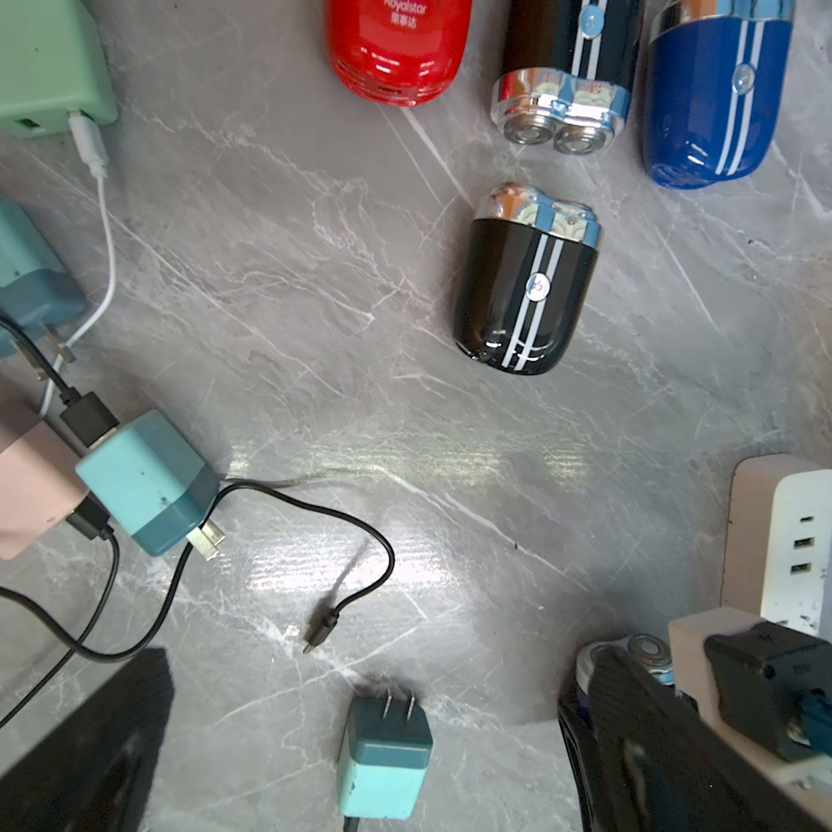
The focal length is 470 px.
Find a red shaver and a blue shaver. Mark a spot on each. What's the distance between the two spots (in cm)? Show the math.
Red shaver: pixel (396, 41), depth ≈ 16.9 cm
Blue shaver: pixel (720, 41), depth ≈ 18.6 cm
Gap across the image ≈ 13.1 cm
Depth gap = 18.6 − 16.9 = 1.7 cm
Total distance = √(gap across the image² + depth gap²) = √(13.1² + 1.7²) = 13.2 cm
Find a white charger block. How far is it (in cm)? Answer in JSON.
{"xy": [785, 492], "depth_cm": 24.0}
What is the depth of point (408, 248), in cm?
21.2
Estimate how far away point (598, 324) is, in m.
0.23
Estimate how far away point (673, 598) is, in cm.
27.3
